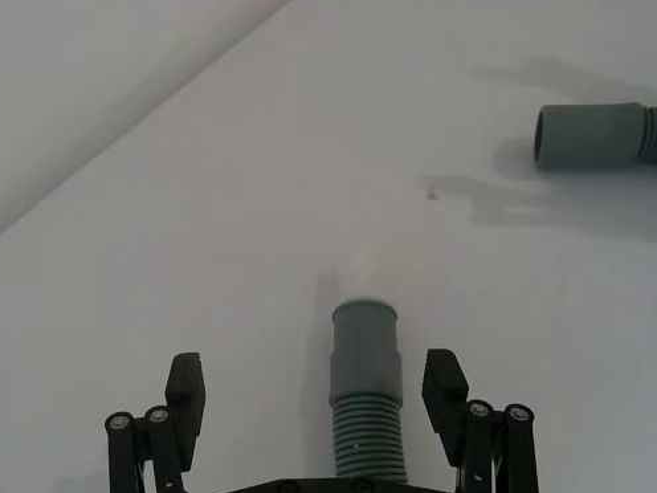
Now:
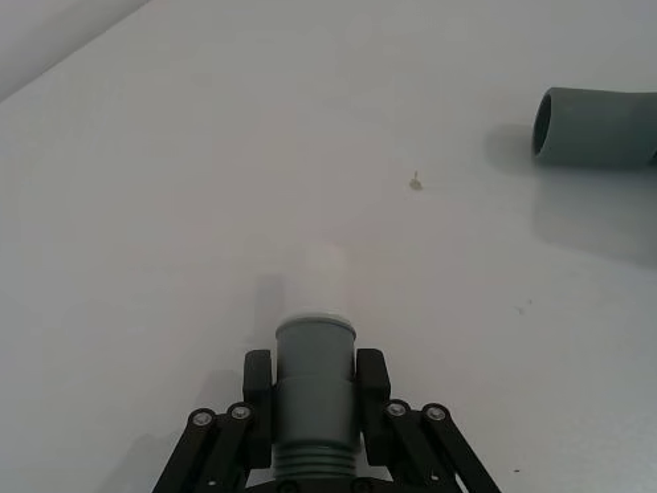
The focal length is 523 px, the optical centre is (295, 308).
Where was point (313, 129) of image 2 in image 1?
[347, 156]
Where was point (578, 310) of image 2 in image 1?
[575, 288]
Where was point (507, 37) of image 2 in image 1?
[512, 65]
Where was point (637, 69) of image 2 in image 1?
[630, 81]
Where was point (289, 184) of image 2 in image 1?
[328, 202]
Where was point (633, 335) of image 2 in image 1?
[624, 306]
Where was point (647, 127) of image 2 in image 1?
[628, 132]
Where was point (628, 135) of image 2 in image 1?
[612, 139]
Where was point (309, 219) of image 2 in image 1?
[346, 228]
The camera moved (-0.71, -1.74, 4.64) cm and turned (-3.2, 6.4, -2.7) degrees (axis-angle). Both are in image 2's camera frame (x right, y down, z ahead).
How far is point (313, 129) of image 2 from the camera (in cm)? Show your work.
In image 1: (347, 156)
Lens distortion: small
Corrected for the turn = (347, 156) rotated by (3.2, -6.4, 2.7) degrees = (297, 126)
Shift in x = 297 - 313 = -16 px
Pixels from centre = 297 - 295 = 2 px
Depth = (focal length * move right - pixels from centre * move ahead) / shift = (523 * (-0.71) - 2 * 4.64) / (-16) = (-371.33 - 9.28) / (-16) = -380.61 / (-16) = 23.8 cm
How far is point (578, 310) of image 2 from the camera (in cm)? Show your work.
In image 1: (575, 288)
Lens distortion: small
Corrected for the turn = (575, 288) rotated by (3.2, -6.4, 2.7) degrees = (506, 272)
Shift in x = 506 - 578 = -72 px
Pixels from centre = 506 - 295 = 211 px
Depth = (focal length * move right - pixels from centre * move ahead) / shift = (523 * (-0.71) - 211 * 4.64) / (-72) = (-371.33 - 979.04) / (-72) = -1350.37 / (-72) = 18.8 cm
